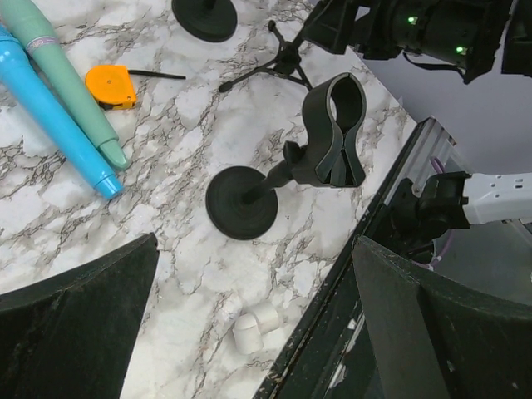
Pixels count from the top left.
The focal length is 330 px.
Would the hand remain short of the microphone at 19,76 following a 11 cm forward move along its axis? (yes/no) Answer: yes
Does the end effector need a leftward or rightward shift to align with the orange tape measure at 110,85? Answer: left
Is the microphone at 19,76 on the gripper's right or left side? Answer: left
Estimate how much forward motion is left before the fingertips come level with the orange tape measure at 110,85. Answer in centimetres. Answer: 30.5 cm
